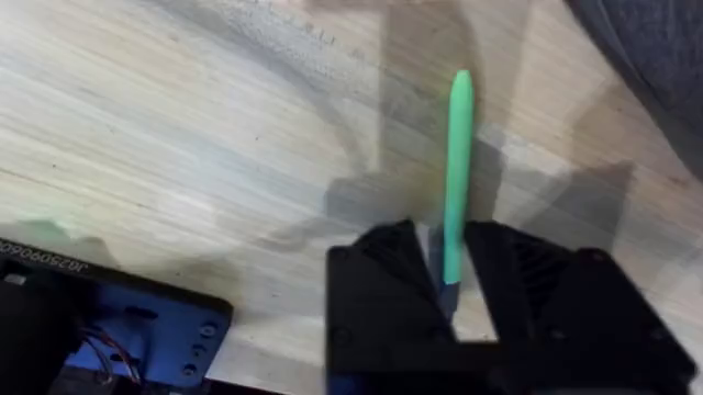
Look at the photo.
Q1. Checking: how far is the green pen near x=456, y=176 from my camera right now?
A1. Depth: 186 millimeters.

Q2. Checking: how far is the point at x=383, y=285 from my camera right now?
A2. Depth: 141 millimeters.

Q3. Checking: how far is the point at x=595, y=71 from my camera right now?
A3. Depth: 172 millimeters.

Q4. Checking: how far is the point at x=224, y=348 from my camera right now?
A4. Depth: 244 millimeters.

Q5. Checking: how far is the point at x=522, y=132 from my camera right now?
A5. Depth: 184 millimeters.

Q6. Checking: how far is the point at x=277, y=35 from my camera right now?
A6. Depth: 153 millimeters.

